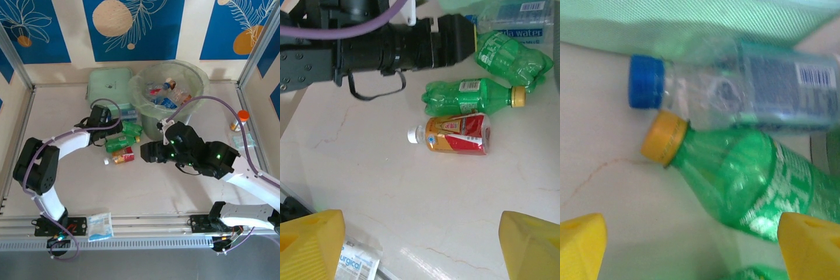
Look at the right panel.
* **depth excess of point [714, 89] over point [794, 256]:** 58 mm.
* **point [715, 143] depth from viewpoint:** 130 mm.
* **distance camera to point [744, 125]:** 143 mm.
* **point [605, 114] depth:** 154 mm.
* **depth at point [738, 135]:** 135 mm.
